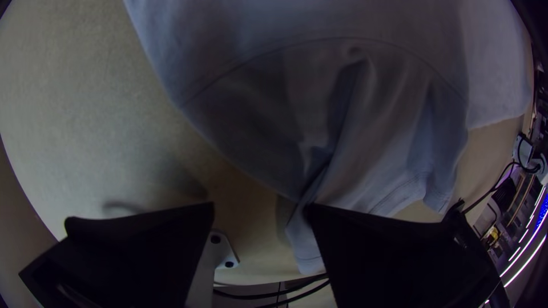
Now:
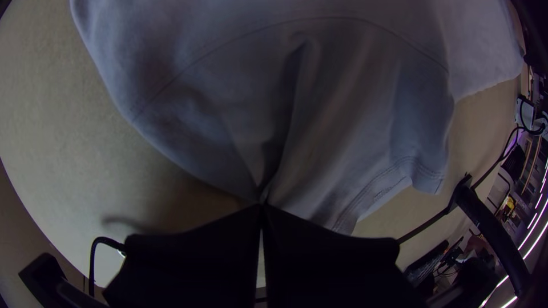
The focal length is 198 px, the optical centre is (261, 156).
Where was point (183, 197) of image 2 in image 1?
[201, 189]
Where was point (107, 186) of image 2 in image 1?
[116, 168]
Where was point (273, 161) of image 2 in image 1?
moved
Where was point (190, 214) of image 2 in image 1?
hidden
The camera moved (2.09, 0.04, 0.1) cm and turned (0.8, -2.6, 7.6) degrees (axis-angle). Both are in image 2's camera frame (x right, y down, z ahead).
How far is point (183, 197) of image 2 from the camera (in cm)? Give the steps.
Match in image 1: (201, 189)
Lens distortion: too large to triangulate
Depth by eye ≈ 11.5 cm
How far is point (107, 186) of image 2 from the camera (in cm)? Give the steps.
Match in image 1: (116, 168)
Lens distortion: too large to triangulate
Depth by eye ≈ 10.7 cm
